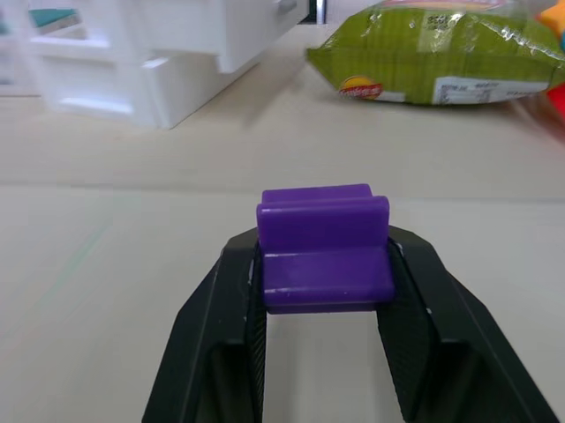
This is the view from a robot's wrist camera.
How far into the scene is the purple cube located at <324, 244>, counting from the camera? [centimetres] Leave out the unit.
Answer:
7.9
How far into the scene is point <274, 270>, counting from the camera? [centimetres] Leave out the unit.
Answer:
7.8
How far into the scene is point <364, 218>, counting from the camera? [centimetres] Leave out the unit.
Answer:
7.6
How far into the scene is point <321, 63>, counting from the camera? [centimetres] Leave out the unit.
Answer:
29.4
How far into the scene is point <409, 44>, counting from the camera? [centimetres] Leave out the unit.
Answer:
26.9
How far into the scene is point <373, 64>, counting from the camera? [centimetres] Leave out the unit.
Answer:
28.4
